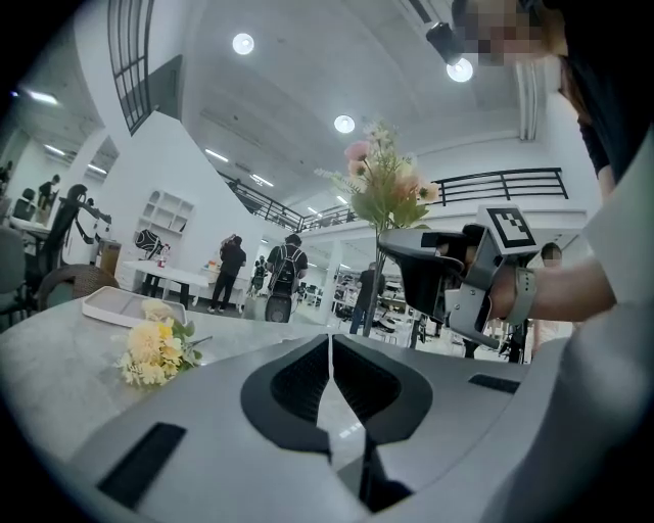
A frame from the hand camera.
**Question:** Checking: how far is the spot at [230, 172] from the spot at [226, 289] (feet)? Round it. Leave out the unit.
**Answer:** 22

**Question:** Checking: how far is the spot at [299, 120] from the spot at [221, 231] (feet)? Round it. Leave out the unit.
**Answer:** 14

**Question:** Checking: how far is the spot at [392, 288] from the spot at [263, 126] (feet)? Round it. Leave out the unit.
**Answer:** 21

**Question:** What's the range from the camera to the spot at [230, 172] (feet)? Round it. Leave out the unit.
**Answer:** 20

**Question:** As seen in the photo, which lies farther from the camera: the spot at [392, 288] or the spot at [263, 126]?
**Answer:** spot at [263, 126]

